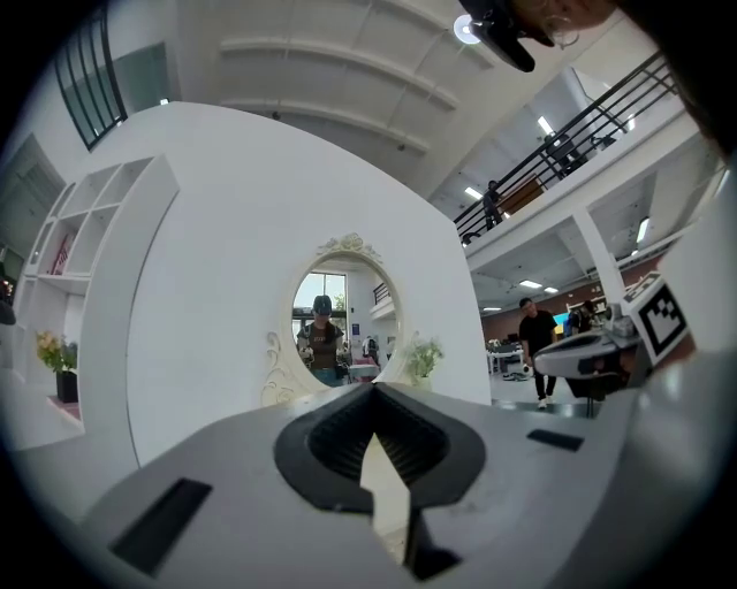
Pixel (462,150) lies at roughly 10 feet from the camera.
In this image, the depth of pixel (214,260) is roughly 2 feet.
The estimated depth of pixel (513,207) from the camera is 8 feet.
